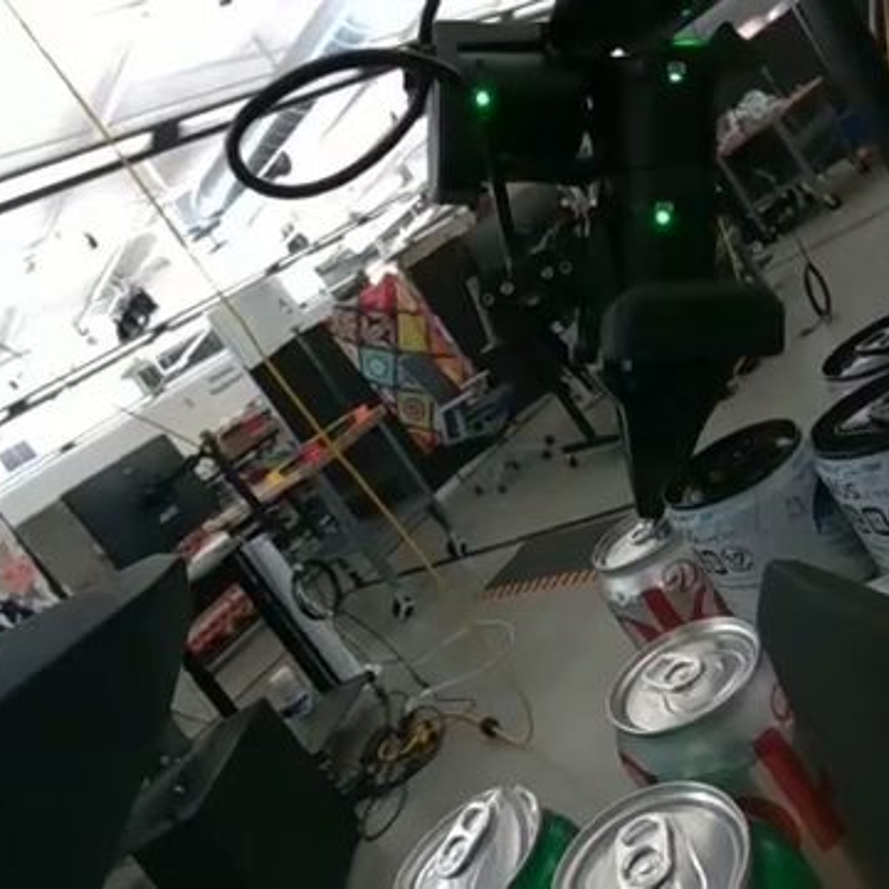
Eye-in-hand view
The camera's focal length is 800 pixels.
To center the silver-topped can @ 658,593 on the gripper's axis, what sideways and vertical motion is required? Reply in plain English.
To center the silver-topped can @ 658,593 on the tool axis, the gripper moves 89 millimeters right and 105 millimeters down.

does the silver can @ 756,514 fall within 91 millimeters of gripper tips
Yes or no?
no

What advance is still needed to bring the fingertips level with the silver-topped can @ 658,593? Reply in plain English.
In the gripper's forward direction, the gap from the tips to the silver-topped can @ 658,593 measures 181 millimeters.

